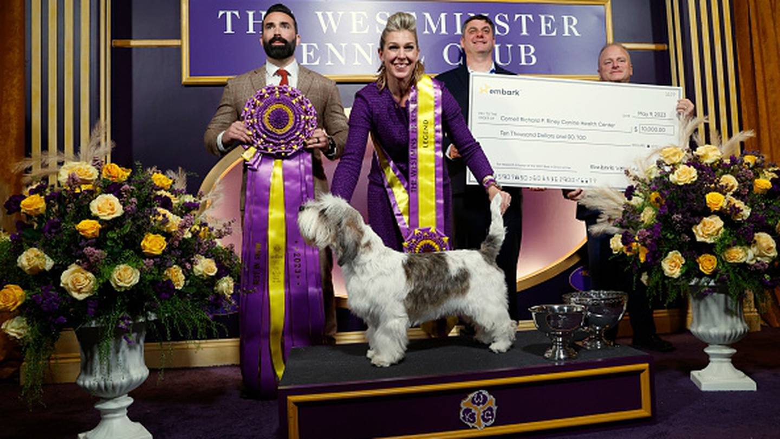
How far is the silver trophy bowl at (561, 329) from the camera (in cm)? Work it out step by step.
Edge pixels: (557, 304), (557, 361)
Actual size ≈ 21.2 cm
Apparent size = 361 - 304 = 57 px
Focal length ≈ 600 px
Distance = focal length × actual size / apparent size = 600 × 21.2 / 57 = 223.2 cm
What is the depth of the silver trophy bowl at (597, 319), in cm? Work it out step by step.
Edge pixels: (563, 300), (627, 300)
Actual size ≈ 26.5 cm
Apparent size = 627 - 563 = 64 px
Distance = focal length × actual size / apparent size = 600 × 26.5 / 64 = 248.4 cm
